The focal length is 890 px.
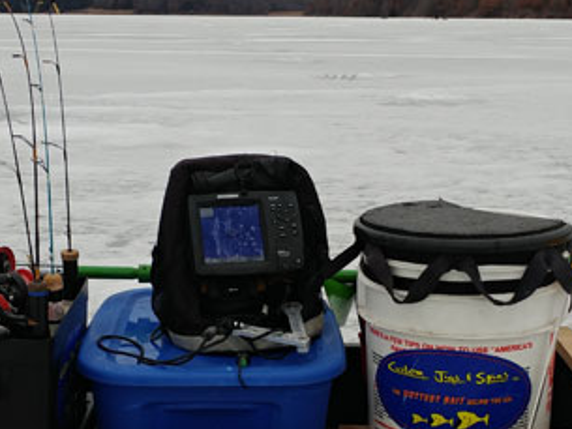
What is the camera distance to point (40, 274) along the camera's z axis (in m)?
1.82

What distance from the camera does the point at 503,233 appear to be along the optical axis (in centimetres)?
181

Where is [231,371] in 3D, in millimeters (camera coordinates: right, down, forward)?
(-107, 312, 1745)

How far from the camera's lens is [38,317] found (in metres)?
1.59

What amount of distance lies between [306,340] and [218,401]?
0.72 feet

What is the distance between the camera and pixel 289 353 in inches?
72.2

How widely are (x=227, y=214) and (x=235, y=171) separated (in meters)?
0.09

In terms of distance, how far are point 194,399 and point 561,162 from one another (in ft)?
17.9

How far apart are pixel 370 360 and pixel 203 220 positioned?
1.63 ft

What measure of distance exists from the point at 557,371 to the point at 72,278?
45.9 inches

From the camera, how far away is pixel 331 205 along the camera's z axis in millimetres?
5021

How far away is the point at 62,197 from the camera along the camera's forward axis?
17.1 feet

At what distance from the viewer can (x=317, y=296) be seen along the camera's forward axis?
1.91 metres

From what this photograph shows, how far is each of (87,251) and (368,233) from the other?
96.5 inches

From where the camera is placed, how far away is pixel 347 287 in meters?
2.20

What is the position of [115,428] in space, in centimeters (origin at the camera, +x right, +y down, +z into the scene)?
(-35, 44, 178)

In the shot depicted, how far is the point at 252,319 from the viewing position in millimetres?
1894

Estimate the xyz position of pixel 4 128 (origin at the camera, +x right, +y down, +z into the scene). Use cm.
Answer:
(-261, -81, 807)
